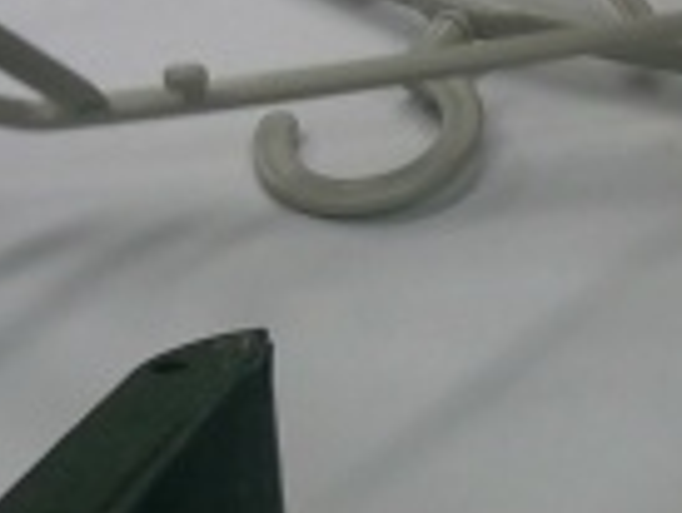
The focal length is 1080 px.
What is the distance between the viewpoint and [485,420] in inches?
9.41

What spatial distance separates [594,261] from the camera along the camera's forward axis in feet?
0.897

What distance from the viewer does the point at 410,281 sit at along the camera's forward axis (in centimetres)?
27.5

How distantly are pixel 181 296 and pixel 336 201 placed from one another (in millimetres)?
46

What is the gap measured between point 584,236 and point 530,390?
0.056m

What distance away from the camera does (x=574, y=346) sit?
0.253 metres

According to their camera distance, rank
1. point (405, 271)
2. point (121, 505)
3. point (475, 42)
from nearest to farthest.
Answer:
point (121, 505) < point (405, 271) < point (475, 42)

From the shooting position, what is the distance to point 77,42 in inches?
14.69

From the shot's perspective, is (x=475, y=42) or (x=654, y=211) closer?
(x=654, y=211)

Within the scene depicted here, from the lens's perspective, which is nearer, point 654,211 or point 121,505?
point 121,505

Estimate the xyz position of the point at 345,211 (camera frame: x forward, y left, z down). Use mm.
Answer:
(292, -3, -12)

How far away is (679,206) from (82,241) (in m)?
0.157

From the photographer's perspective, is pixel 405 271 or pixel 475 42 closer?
pixel 405 271

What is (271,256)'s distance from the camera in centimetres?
28.7

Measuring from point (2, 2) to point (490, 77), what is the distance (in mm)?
170

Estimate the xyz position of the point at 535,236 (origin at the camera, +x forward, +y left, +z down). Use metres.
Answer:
(0.283, -0.052, -0.005)

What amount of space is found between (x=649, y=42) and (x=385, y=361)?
0.131 m

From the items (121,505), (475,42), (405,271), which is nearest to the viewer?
(121,505)

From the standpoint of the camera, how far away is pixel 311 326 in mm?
267

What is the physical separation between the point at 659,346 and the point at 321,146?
119 millimetres

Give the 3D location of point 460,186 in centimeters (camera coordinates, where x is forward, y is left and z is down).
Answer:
(30.1, -3.4, -1.9)

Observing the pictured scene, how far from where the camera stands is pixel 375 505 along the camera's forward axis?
0.742 feet

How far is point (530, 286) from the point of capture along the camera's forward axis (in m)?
0.269
